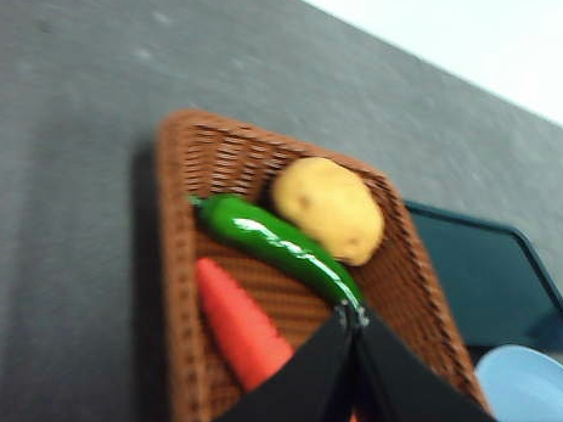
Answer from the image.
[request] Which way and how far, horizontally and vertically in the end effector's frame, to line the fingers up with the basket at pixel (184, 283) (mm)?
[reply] Left 83 millimeters; down 56 millimeters.
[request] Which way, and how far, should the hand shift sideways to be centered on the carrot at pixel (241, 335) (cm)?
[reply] Left 6.2 centimeters.
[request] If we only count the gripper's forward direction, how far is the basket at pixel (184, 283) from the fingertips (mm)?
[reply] 133 millimeters.
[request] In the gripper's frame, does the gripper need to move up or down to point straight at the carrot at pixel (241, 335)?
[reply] Down.
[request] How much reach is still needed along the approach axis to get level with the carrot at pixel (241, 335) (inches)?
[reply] 6.0 inches.
